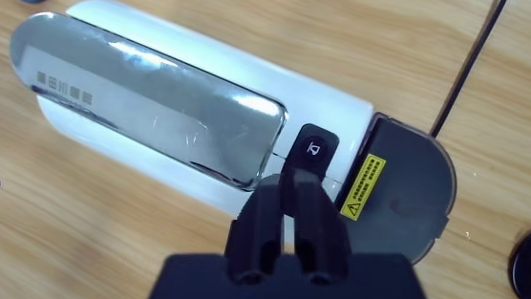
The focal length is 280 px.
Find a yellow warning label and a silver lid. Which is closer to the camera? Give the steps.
Yellow warning label: at (363, 186), depth ~ 19.0 cm
Silver lid: at (157, 107), depth ~ 15.1 cm
Comparison: 15.1 < 19.0
Answer: silver lid
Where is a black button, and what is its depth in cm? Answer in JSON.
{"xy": [314, 150], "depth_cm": 14.0}
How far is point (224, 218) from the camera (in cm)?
38.4
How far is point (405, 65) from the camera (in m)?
0.336
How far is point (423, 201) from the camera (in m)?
0.185
